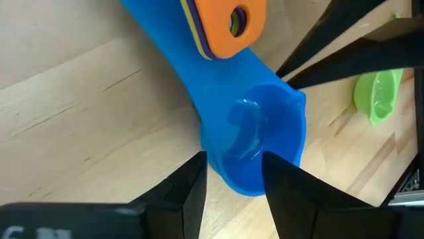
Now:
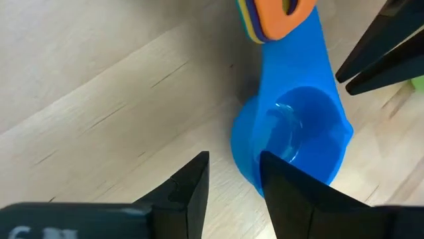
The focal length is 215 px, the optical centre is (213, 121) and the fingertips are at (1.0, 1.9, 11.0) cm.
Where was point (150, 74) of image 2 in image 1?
[99, 78]
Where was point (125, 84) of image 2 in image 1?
[70, 86]
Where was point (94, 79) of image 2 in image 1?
[34, 78]
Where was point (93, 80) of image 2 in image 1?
[33, 79]
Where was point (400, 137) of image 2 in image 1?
[345, 151]
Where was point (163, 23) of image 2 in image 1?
[112, 30]
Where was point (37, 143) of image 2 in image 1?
out of view
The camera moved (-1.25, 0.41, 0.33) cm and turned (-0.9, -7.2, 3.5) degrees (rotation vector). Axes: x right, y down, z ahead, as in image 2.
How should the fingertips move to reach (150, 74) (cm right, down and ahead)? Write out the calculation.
In image 1: (99, 78)
Lens distortion: small
Corrected for the turn = (99, 78) rotated by (0.9, 7.2, -3.5) degrees = (129, 83)
Disparity in x = 129 - 150 = -21 px
Pixels from centre = 129 - 213 = -84 px
Depth = (focal length × move right - pixels from centre × move ahead) / disparity = (215 × (-1.25) - (-84) × 0.33) / (-21) = (-268.75 - (-27.72)) / (-21) = -241.03 / (-21) = 11.5 cm
Right of the camera = (x - centre x) × depth / focal length = (150 - 213) × 11.5 / 215 = -3.4 cm
Down from the camera = (y - centre y) × depth / focal length = (74 - 121) × 11.5 / 215 = -2.5 cm
Offset = (right, down, depth) - fingertips = (-3.4, -2.5, 11.5) - (1.0, 1.9, 11.0) = (-4.4, -4.4, 0.5) cm
Is that point where the fingertips would close? no
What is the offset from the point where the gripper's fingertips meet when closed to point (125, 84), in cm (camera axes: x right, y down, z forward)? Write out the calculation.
In image 1: (70, 86)
Lens distortion: small
Corrected for the turn = (70, 86) rotated by (0.9, 7.2, -3.5) degrees = (104, 93)
Disparity in x = 104 - 125 = -21 px
Pixels from centre = 104 - 213 = -109 px
Depth = (focal length × move right - pixels from centre × move ahead) / disparity = (215 × (-1.25) - (-109) × 0.33) / (-21) = (-268.75 - (-35.97)) / (-21) = -232.78 / (-21) = 11.1 cm
Right of the camera = (x - centre x) × depth / focal length = (125 - 213) × 11.1 / 215 = -4.5 cm
Down from the camera = (y - centre y) × depth / focal length = (84 - 121) × 11.1 / 215 = -1.9 cm
Offset = (right, down, depth) - fingertips = (-4.5, -1.9, 11.1) - (1.0, 1.9, 11.0) = (-5.5, -3.8, 0.1) cm
Is that point where the fingertips would close? no
